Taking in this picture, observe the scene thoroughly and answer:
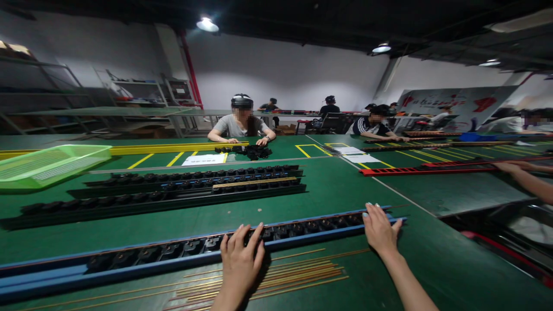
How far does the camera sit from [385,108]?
4.924 feet

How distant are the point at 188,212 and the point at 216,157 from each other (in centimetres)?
47.5

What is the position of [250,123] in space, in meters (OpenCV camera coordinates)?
(-0.296, -0.424, 1.358)

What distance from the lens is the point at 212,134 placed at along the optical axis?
1.217 meters

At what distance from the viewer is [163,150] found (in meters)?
0.934

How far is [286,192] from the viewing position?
54.3 cm

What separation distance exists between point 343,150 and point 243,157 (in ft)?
2.559

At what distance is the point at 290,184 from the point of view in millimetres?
551

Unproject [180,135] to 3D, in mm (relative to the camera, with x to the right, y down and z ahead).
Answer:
(-2621, -660, 3566)

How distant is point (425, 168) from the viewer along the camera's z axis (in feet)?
2.694

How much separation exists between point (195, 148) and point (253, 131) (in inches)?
24.34

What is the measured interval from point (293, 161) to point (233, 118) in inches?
33.47

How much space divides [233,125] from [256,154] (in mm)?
669

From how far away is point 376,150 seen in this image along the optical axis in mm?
1140

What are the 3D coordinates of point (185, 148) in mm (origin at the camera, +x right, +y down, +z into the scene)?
(-684, -58, 979)

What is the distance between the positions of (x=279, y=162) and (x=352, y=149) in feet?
2.278

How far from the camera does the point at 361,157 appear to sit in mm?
974

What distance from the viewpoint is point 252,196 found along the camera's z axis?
0.503 m
